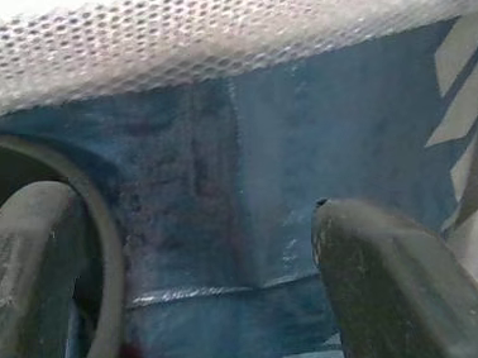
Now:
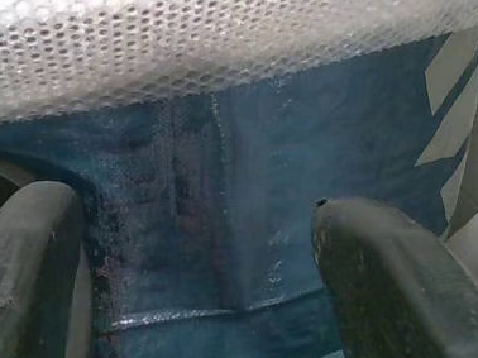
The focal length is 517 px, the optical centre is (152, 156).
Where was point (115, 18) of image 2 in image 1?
[139, 6]
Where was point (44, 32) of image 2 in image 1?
[74, 20]
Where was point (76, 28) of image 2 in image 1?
[103, 16]
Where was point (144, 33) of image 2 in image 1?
[166, 20]
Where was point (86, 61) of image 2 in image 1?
[112, 48]
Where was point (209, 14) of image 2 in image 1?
[227, 2]
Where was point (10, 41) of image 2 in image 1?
[42, 29]
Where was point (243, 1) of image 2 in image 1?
out of view
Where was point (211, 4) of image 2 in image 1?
out of view
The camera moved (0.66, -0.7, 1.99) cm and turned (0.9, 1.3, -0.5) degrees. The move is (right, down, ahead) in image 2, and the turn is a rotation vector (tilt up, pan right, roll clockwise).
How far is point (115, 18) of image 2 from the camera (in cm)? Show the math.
Match in image 1: (139, 6)
Lens distortion: small
Without the rotation = (139, 6) rotated by (-0.9, -1.3, 0.5) degrees = (129, 14)
Shift in x = 129 - 115 = 14 px
Pixels from centre = 129 - 152 = -23 px
Depth = (focal length * move right - pixels from centre * move ahead) / shift = (517 * 0.66 - (-23) * 1.99) / 14 = (341.22 - (-45.77)) / 14 = 386.99 / 14 = 27.6 cm
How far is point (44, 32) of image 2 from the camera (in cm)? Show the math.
Match in image 1: (74, 20)
Lens distortion: small
Without the rotation = (74, 20) rotated by (-0.9, -1.3, 0.5) degrees = (63, 27)
Shift in x = 63 - 44 = 19 px
Pixels from centre = 63 - 152 = -89 px
Depth = (focal length * move right - pixels from centre * move ahead) / shift = (517 * 0.66 - (-89) * 1.99) / 19 = (341.22 - (-177.11)) / 19 = 518.33 / 19 = 27.3 cm
